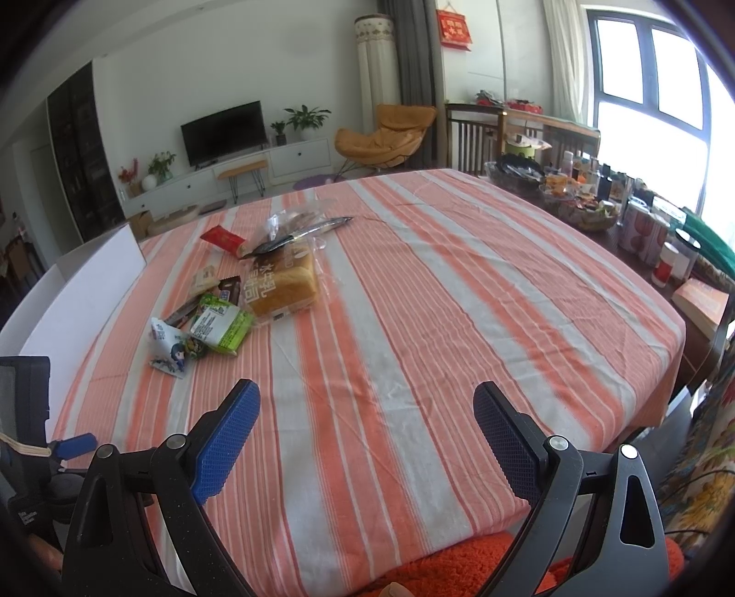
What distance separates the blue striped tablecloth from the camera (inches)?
I can't spot any blue striped tablecloth.

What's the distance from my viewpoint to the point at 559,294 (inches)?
11 in

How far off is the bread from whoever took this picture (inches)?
10 in

